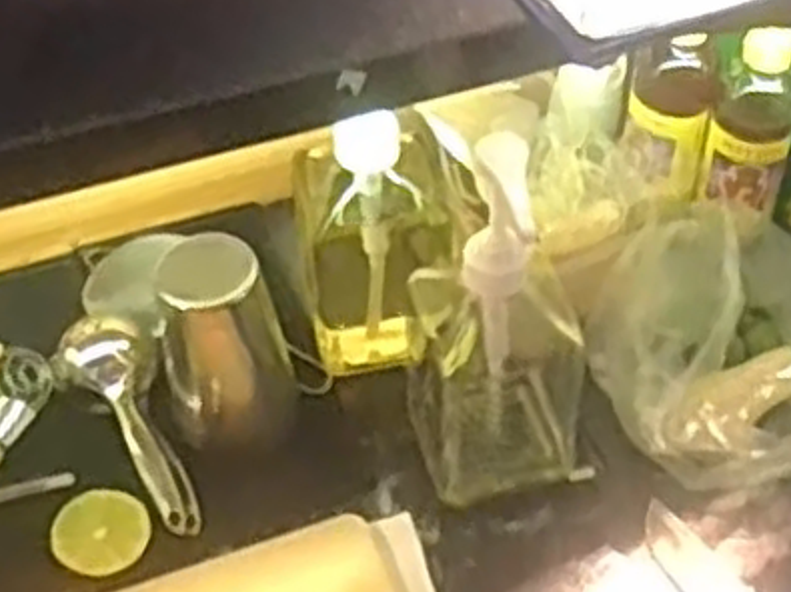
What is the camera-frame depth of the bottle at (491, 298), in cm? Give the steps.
Edges: (462, 153), (541, 486)
Actual size across the view: about 21.8 cm
Size in pixels = sqrt((541 - 462)^2 + (486 - 153)^2) = 342 px
Focal length: about 1270 px
Depth = focal length * actual size / size in pixels = 1270 * 21.8 / 342 = 81.0 cm
